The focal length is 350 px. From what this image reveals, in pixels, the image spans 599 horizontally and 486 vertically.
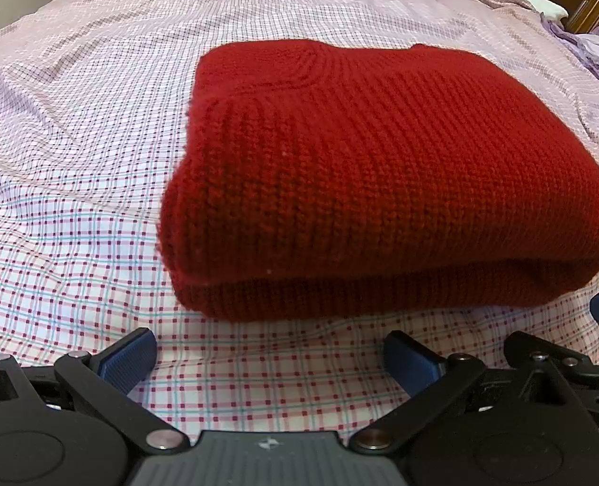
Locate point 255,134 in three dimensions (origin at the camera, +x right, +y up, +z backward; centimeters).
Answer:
(-1.0, 2.7, -8.4)

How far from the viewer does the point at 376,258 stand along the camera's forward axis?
94 millimetres

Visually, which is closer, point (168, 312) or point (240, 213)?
point (240, 213)

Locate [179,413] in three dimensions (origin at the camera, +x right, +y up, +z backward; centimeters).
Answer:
(-4.6, -6.7, -12.2)

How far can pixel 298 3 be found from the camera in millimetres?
546

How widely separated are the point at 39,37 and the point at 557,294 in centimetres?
79.8

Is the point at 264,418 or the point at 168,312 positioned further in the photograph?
the point at 168,312

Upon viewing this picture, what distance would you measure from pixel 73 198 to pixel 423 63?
19.8cm

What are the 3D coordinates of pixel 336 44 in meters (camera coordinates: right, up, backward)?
(0.050, 0.248, -0.394)

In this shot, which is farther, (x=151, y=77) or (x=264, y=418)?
(x=151, y=77)

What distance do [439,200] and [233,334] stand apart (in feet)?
0.323

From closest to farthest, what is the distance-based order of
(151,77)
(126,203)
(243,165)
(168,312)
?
(243,165), (168,312), (126,203), (151,77)

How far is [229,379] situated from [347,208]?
8.7 centimetres

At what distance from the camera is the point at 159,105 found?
0.267m

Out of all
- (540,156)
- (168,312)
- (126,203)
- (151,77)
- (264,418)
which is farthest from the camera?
(151,77)

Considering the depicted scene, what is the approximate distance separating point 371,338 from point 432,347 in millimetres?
31

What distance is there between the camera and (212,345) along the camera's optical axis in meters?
0.141

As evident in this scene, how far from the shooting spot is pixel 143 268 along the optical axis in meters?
0.159

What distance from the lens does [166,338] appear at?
142 mm

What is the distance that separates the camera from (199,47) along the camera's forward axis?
0.355 metres

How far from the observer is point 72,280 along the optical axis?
0.494 ft

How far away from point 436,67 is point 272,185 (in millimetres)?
109

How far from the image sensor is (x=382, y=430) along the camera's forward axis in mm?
64
